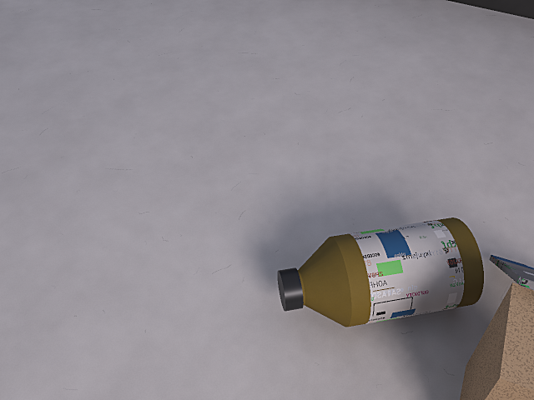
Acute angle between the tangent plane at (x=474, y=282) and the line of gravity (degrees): 28 degrees
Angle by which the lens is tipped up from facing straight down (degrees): 44 degrees
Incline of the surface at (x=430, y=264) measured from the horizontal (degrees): 32 degrees
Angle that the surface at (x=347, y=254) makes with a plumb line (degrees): 87 degrees
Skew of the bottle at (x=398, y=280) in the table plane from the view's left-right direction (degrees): 11 degrees
